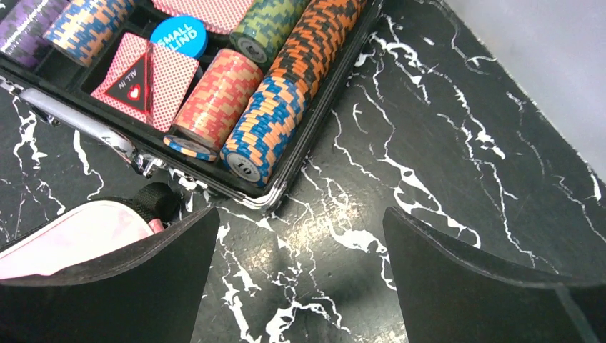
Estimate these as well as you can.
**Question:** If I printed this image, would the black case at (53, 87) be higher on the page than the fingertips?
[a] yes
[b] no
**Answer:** a

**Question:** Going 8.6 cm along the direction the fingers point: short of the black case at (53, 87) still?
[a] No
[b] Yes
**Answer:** b

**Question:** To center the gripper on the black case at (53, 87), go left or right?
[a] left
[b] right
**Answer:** a

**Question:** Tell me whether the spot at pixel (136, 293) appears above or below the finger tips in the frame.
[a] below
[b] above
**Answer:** a

